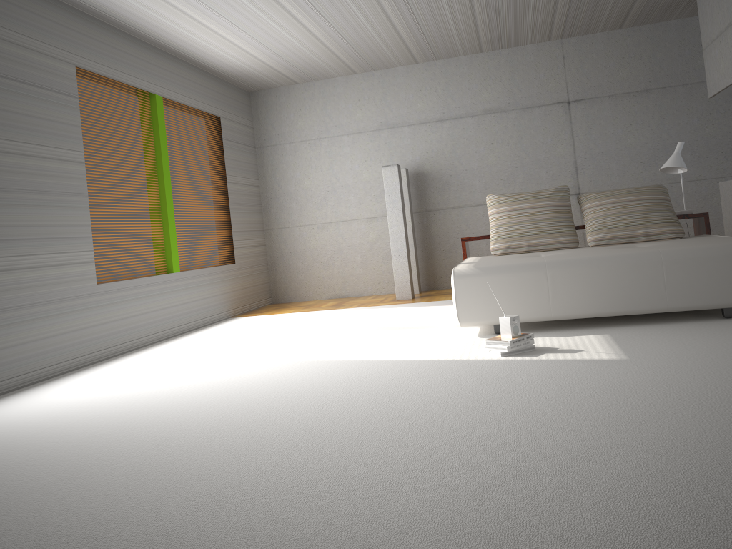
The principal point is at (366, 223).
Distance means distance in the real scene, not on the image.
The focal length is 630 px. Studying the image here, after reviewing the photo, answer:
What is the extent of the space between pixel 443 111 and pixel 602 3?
244 centimetres

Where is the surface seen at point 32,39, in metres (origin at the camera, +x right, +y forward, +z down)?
(-2.68, 5.09, -1.48)

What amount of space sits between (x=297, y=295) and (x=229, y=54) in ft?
11.6

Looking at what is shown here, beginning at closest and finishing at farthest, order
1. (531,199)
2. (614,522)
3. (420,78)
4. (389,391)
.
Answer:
1. (614,522)
2. (389,391)
3. (531,199)
4. (420,78)

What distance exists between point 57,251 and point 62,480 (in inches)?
119

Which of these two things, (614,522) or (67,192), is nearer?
(614,522)

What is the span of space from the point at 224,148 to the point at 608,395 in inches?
255

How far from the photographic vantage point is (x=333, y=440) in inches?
103

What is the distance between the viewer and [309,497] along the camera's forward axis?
2.06 metres

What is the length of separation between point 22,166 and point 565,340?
13.7 feet

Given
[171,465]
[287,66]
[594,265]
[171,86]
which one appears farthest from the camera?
[287,66]

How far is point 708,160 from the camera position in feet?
26.0

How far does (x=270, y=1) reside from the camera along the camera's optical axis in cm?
598

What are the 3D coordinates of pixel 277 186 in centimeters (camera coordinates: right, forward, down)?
(-130, 925, -54)

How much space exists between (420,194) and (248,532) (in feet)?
23.4

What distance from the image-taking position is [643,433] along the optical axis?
7.58 ft

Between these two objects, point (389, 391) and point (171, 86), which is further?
point (171, 86)

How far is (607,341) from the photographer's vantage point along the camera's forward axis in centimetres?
402

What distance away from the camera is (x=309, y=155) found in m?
9.14

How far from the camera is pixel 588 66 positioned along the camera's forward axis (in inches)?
325

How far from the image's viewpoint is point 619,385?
2975 millimetres

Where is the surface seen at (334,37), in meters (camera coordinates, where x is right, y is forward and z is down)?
(-0.36, 7.26, -2.14)

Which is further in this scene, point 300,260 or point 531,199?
point 300,260
